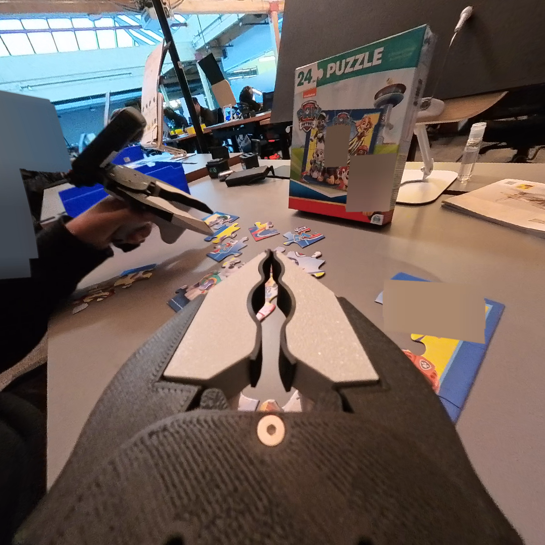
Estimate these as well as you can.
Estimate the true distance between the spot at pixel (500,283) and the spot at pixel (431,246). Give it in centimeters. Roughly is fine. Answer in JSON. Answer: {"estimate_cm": 8}
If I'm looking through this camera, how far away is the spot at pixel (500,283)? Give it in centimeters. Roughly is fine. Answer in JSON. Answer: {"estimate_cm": 22}
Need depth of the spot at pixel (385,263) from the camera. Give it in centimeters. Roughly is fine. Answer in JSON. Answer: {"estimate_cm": 28}
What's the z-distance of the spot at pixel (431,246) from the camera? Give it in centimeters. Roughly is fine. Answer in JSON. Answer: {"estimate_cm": 29}
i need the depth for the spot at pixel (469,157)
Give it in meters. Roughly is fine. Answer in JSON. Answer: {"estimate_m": 0.40}
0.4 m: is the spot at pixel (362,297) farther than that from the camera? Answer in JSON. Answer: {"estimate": false}
